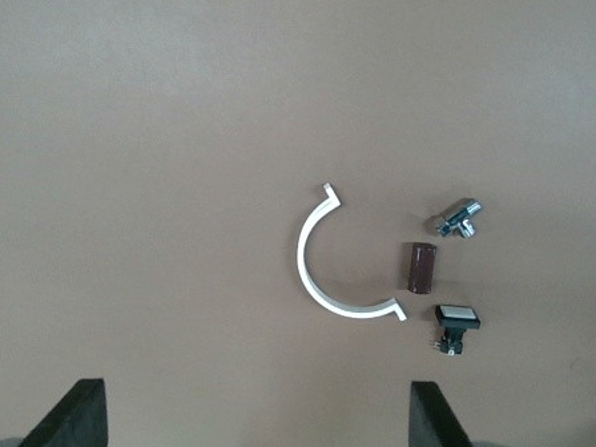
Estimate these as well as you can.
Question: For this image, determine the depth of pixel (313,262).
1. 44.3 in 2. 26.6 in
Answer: 2. 26.6 in

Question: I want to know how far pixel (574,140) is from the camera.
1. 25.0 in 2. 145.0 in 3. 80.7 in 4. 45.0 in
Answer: 1. 25.0 in

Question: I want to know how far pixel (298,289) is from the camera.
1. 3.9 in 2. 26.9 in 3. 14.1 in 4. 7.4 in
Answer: 2. 26.9 in

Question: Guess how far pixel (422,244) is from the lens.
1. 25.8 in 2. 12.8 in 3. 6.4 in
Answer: 1. 25.8 in

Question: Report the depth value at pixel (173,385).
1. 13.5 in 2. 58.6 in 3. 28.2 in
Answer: 3. 28.2 in

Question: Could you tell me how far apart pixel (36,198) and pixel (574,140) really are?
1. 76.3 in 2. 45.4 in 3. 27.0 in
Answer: 3. 27.0 in

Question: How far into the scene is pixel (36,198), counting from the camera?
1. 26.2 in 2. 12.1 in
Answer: 1. 26.2 in

